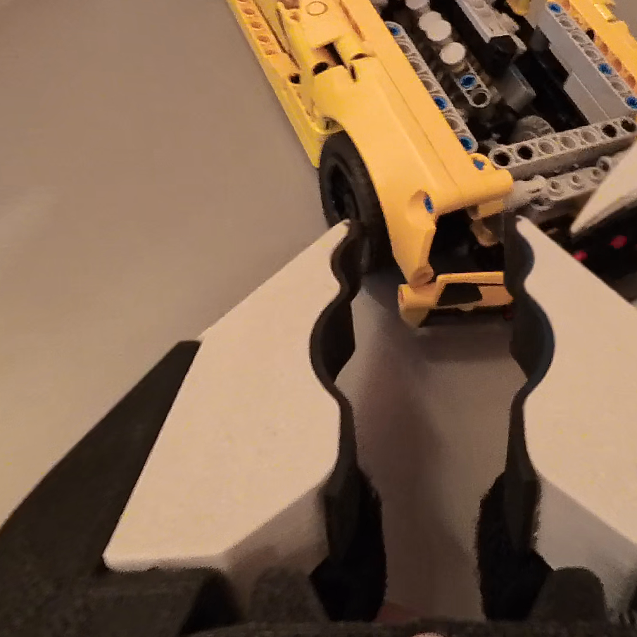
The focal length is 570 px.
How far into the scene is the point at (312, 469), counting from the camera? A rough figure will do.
Its depth is about 75 mm.
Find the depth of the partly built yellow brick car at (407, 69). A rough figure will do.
That's 151 mm.
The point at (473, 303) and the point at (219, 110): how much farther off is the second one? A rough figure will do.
61 mm farther.
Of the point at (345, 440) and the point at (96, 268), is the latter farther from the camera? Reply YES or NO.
YES.
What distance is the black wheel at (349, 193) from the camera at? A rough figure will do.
Approximately 166 mm.
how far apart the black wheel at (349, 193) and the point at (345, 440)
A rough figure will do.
Roughly 103 mm in a straight line.
